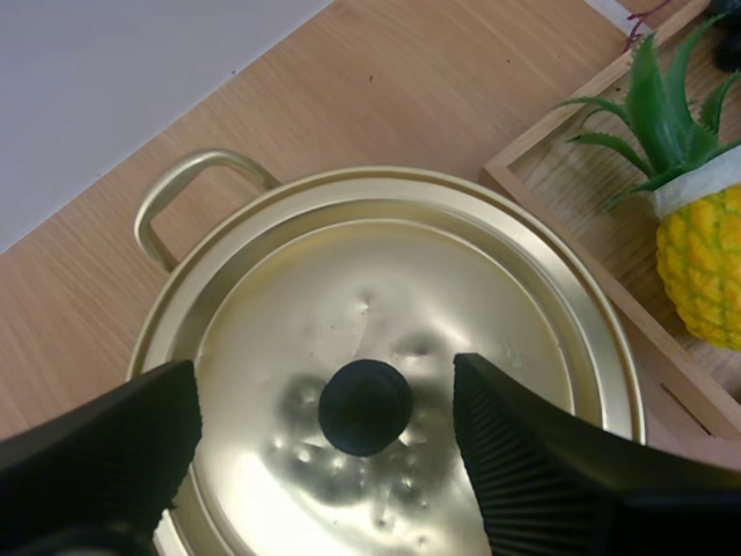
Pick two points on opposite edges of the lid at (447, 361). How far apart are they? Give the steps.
Physical size ≈ 17.0 cm
Edges: (133, 361), (631, 361)
Apparent size = 631 - 133 = 498 px
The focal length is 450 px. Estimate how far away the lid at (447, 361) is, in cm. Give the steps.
Depth = focal length × physical size / apparent size = 450 × 17.0 / 498 = 15.4 cm
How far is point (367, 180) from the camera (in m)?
0.166
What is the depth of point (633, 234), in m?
0.219
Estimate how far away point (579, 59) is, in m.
0.251
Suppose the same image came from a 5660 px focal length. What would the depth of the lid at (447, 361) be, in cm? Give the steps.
Depth = focal length × physical size / apparent size = 5660 × 17.0 / 498 = 193.2 cm
